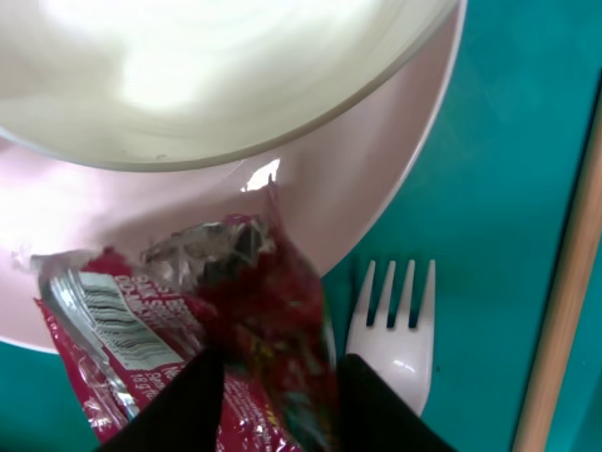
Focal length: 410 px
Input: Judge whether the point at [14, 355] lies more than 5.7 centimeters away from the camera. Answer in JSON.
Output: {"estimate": true}
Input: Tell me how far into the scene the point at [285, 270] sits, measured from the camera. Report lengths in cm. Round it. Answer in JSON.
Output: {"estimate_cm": 8}
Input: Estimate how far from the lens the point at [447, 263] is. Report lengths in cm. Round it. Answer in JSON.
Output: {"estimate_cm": 12}
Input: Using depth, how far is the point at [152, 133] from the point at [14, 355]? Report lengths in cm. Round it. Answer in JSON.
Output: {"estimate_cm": 10}
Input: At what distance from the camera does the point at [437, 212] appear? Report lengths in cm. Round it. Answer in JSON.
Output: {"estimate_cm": 12}
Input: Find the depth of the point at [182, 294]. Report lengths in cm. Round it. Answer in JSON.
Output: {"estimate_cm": 8}
